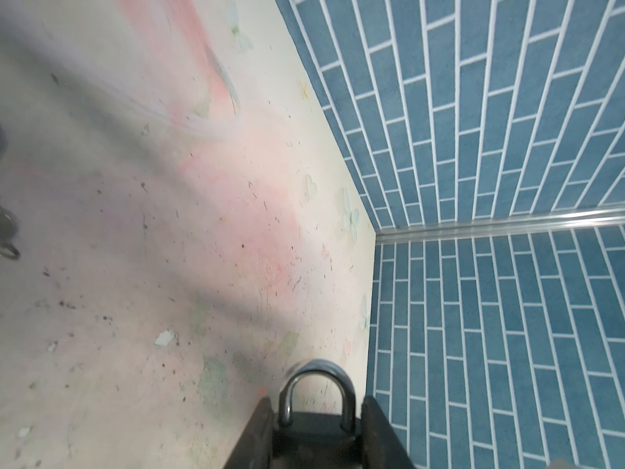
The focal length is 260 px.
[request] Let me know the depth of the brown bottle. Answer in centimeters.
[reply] can't see any brown bottle
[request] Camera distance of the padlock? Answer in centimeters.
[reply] 8.4
